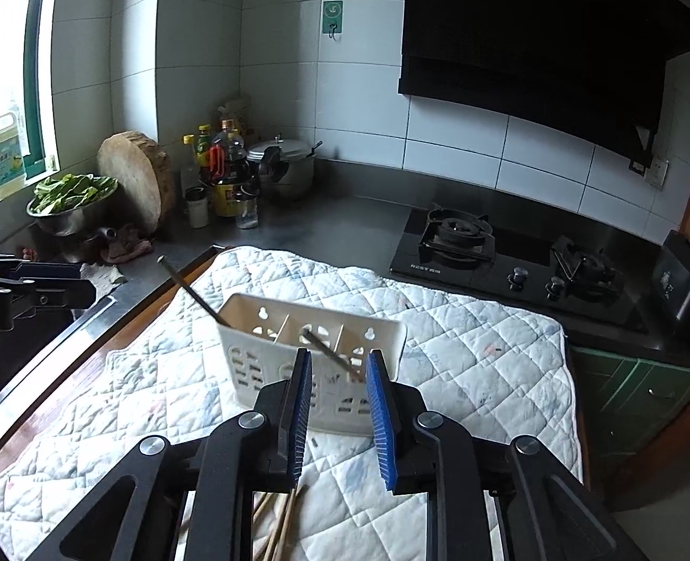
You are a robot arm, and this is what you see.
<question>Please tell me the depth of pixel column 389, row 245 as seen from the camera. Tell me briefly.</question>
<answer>Approximately 83.5cm.</answer>
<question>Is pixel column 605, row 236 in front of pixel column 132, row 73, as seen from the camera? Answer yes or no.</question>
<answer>No.</answer>
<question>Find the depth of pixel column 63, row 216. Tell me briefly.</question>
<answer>Pixel column 63, row 216 sits about 55.5cm away.</answer>
